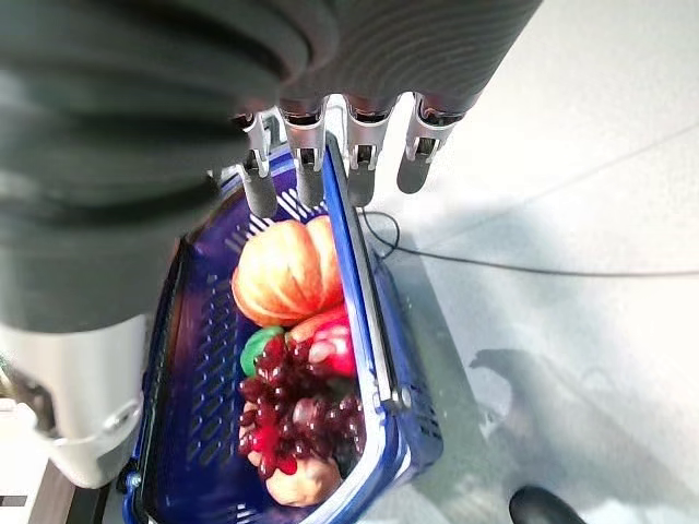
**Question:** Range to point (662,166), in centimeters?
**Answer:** 60 cm

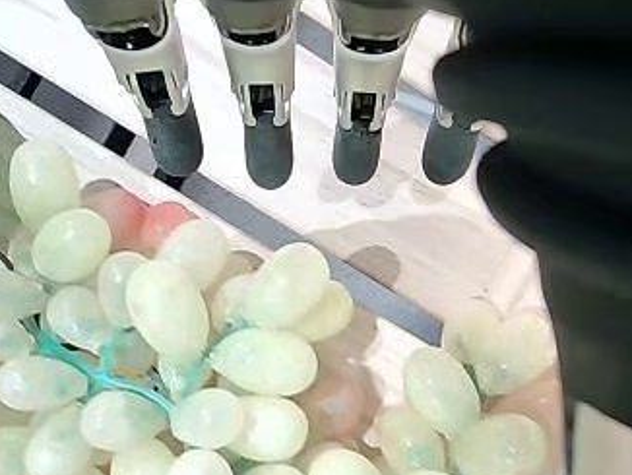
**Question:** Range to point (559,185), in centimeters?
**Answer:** 6 cm

